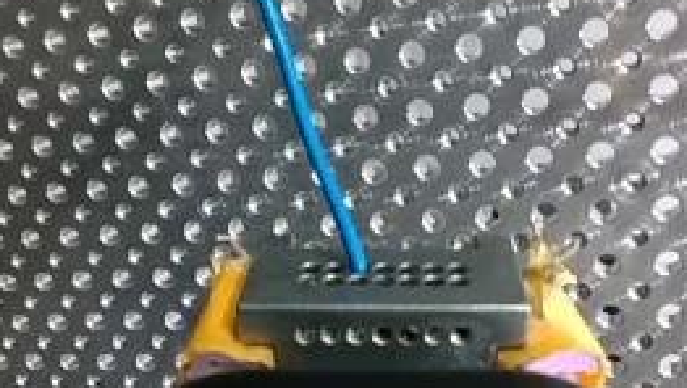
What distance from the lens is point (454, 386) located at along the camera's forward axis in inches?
3.43

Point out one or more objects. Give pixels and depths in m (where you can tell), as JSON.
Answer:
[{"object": "connector", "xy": [378, 318], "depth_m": 0.121}, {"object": "dimpled metal desk", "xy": [677, 116], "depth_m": 0.252}, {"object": "blue cable", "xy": [294, 90]}]

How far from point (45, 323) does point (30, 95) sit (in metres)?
0.104

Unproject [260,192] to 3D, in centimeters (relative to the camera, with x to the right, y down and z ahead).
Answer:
(-3.2, 0.0, 31.0)

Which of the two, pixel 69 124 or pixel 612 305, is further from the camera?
pixel 69 124

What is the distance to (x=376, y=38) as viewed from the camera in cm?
27.7

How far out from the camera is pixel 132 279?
1.132ft

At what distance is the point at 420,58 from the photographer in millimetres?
275

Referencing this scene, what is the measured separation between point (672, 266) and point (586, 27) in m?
0.087

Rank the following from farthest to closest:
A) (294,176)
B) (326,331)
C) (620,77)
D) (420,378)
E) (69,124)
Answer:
(69,124) > (294,176) > (620,77) > (326,331) > (420,378)

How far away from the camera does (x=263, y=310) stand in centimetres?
12.2

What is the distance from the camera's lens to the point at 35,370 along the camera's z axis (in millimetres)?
377

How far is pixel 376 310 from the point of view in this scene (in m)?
0.121

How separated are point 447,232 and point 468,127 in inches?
1.59

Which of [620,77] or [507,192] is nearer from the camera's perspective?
[620,77]

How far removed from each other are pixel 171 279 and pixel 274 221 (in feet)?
0.191

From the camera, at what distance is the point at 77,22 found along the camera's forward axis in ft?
1.025

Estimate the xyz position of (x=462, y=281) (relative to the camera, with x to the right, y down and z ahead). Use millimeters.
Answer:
(19, 14, 127)
